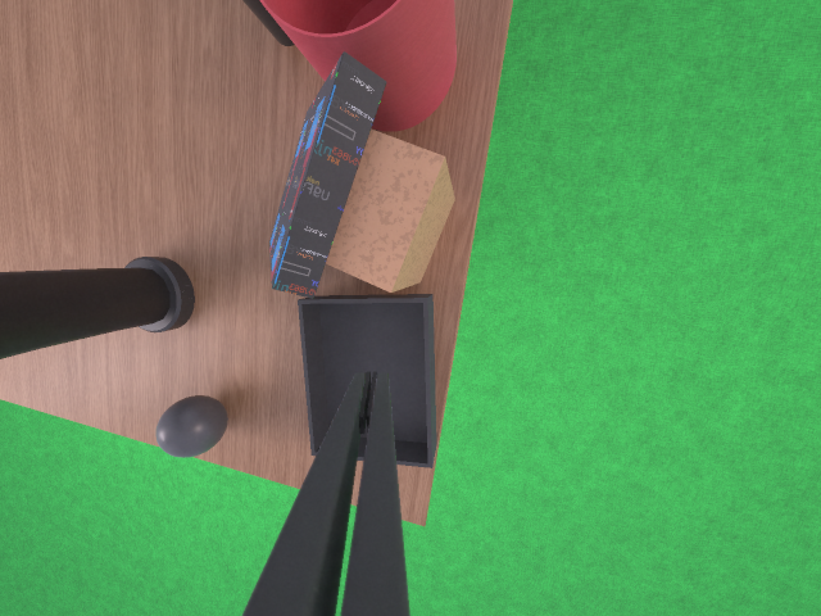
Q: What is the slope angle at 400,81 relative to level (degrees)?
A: 89
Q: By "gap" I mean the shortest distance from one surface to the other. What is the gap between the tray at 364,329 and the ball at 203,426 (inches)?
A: 4.6
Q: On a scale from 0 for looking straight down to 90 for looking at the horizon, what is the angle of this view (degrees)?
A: 14
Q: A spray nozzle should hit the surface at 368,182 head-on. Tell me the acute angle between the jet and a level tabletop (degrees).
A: 90
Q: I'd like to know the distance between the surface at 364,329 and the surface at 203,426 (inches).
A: 8.1
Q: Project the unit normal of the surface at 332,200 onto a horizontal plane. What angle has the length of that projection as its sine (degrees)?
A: 39
